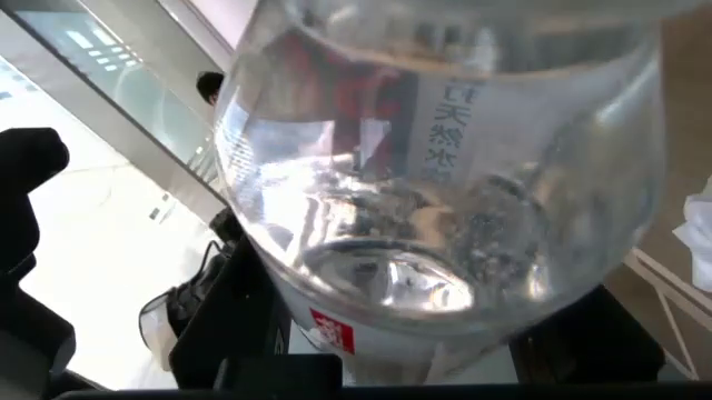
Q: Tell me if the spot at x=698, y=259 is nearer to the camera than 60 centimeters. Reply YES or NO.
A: YES.
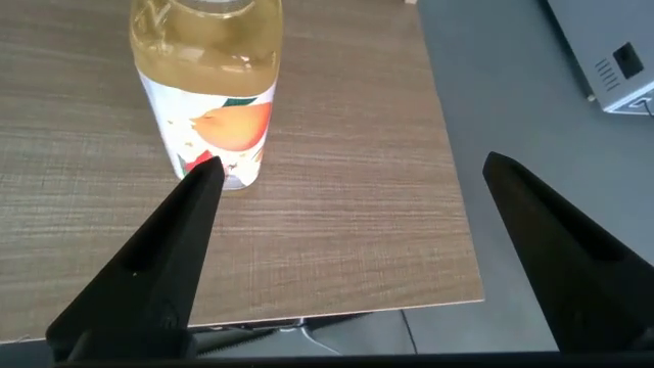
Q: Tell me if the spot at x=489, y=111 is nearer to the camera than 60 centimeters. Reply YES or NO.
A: NO.
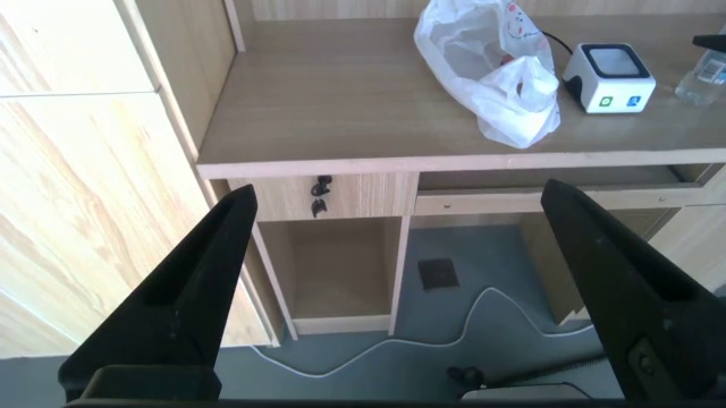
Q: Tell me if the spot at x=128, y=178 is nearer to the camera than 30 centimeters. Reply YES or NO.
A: NO.
